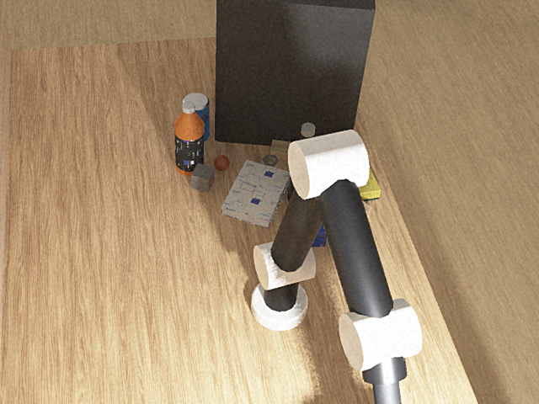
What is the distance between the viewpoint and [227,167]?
1995mm

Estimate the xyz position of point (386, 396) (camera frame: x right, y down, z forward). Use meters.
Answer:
(0.183, 0.304, 1.255)

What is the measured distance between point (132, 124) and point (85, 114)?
0.432ft

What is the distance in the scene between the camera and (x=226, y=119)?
2.021 meters

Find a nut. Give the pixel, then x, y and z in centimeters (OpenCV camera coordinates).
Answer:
[270, 159], at (0.3, -10.7, 202.9)

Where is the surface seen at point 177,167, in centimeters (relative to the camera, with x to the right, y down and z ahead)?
(-22.8, -8.4, 198.9)

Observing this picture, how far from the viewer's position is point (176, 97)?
2.187 m

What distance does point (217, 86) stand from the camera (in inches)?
76.70

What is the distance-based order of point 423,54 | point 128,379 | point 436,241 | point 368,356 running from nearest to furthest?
point 368,356 < point 128,379 < point 436,241 < point 423,54

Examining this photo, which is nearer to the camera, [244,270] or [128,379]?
[128,379]

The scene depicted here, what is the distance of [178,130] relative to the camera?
6.202 ft

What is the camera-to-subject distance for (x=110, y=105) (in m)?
2.148

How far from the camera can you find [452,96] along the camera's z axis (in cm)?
338.4

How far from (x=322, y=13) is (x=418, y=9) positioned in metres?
2.172

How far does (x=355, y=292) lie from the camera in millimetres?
1238

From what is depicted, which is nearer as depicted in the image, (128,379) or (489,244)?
(128,379)

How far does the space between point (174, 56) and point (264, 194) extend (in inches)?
24.01

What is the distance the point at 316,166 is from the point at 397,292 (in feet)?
2.156
